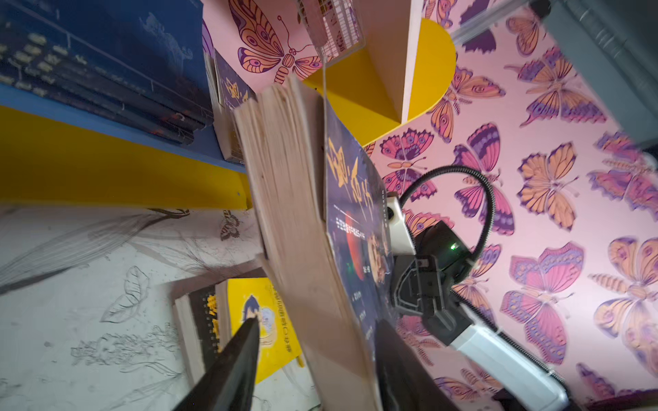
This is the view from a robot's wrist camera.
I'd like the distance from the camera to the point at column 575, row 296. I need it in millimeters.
608 mm.
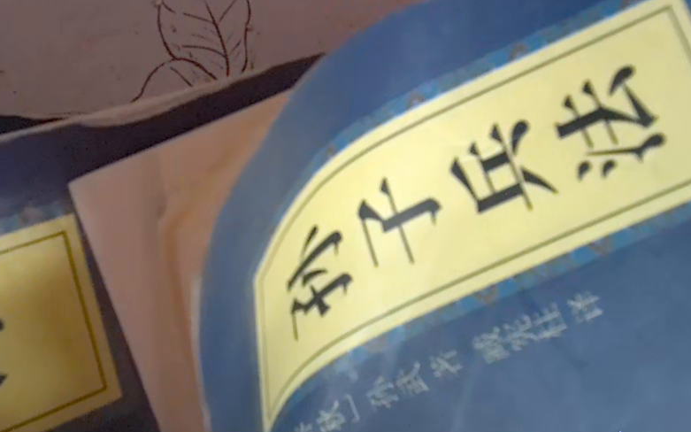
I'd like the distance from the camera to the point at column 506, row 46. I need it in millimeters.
102 mm.
